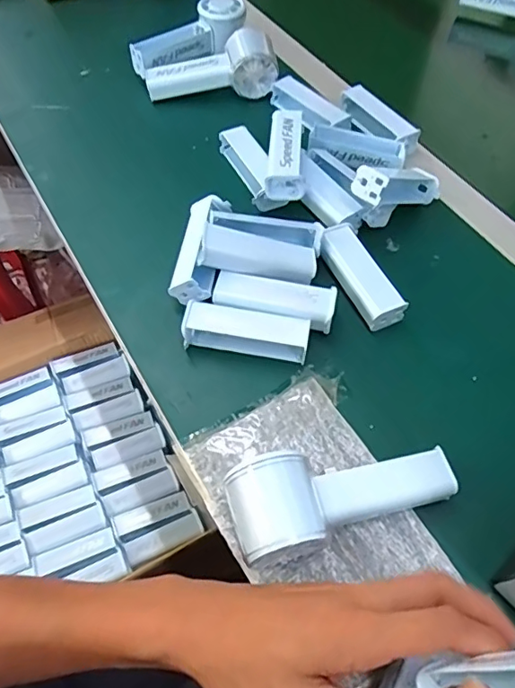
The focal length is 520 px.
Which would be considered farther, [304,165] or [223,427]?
[304,165]

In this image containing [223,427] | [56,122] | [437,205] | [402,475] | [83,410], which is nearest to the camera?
[402,475]

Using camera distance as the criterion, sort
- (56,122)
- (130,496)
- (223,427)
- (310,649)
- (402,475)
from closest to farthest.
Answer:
(310,649), (402,475), (223,427), (56,122), (130,496)

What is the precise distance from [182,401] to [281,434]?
8.3 cm

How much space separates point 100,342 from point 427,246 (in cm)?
54.8

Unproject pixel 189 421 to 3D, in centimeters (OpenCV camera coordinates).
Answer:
(-5.3, 6.0, 40.5)

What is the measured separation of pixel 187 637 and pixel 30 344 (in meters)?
0.667

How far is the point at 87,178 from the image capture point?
1.908 ft

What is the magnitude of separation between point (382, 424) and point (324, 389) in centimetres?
5.3

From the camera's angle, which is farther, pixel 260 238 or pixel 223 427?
pixel 260 238

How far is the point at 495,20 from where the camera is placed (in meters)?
0.727

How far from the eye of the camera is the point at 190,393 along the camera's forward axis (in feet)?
1.371

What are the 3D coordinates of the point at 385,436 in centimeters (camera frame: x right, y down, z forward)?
(9.8, 7.1, 40.0)

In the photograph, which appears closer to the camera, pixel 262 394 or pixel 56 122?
pixel 262 394

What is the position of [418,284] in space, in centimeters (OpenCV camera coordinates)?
(14.7, -5.5, 47.7)

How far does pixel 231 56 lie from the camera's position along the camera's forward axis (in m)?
0.600

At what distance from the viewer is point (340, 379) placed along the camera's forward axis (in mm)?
428

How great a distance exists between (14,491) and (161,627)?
0.521 metres

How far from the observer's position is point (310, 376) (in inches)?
16.72

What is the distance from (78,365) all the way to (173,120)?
41.2 cm

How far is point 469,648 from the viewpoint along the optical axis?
245 mm

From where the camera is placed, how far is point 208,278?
0.453m

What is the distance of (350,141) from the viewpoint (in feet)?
1.810
